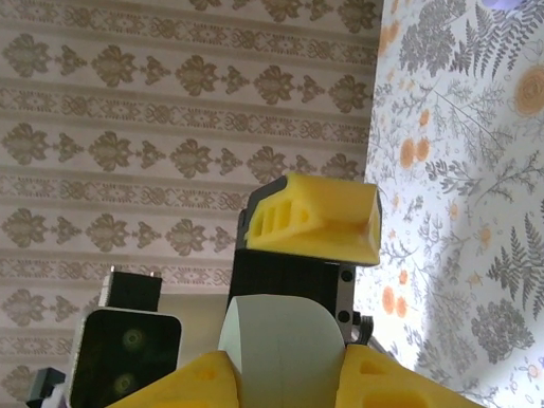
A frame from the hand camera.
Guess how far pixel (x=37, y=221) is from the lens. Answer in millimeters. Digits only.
710

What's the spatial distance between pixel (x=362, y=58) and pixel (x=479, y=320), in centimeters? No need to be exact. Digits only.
53

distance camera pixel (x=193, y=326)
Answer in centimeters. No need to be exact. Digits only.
19

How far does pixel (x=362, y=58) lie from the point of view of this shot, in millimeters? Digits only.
754

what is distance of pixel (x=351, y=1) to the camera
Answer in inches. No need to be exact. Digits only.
29

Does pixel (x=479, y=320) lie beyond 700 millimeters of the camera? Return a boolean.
False

